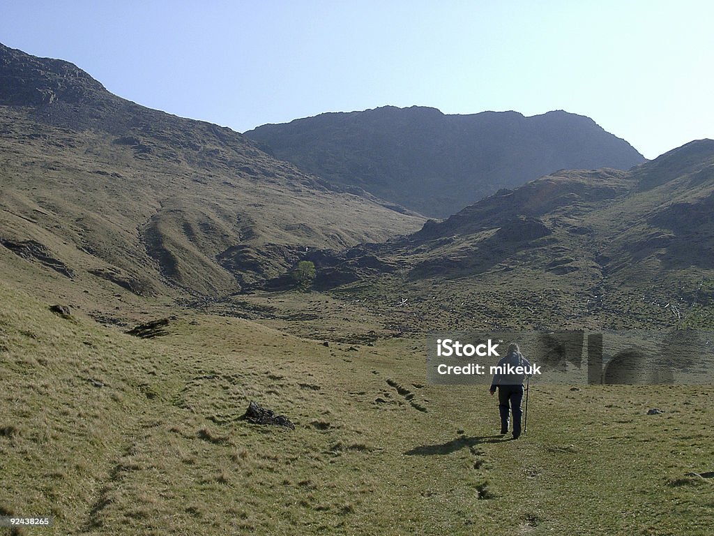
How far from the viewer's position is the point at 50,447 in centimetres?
1377

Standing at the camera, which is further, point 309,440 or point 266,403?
point 266,403

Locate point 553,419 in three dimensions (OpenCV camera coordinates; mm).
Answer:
(9471, 7318, 23859)

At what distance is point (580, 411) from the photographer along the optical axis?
25.9 m

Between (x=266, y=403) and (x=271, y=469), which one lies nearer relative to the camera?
(x=271, y=469)

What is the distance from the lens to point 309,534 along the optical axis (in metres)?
11.6

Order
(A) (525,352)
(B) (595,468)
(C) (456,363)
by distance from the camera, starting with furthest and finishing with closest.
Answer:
(A) (525,352) → (C) (456,363) → (B) (595,468)

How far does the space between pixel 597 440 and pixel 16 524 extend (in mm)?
18473

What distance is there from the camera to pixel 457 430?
22.0 meters

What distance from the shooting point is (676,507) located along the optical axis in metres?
11.5

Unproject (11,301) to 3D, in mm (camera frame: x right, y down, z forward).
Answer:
(-18920, 1814, 27078)

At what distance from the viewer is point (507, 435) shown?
20.0 m

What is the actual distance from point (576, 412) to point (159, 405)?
20.3 metres

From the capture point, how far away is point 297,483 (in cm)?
1490

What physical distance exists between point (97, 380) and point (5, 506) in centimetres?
1096

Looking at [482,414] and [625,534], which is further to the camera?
[482,414]

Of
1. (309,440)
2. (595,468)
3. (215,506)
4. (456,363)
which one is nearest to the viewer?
(215,506)

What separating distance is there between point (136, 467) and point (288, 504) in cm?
467

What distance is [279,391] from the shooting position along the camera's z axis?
1077 inches

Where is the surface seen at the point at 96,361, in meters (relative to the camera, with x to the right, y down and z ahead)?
(-12.41, 4.44, 23.56)

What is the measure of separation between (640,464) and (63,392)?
19.8m

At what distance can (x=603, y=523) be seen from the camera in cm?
1125

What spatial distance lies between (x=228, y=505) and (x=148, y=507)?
76.5 inches
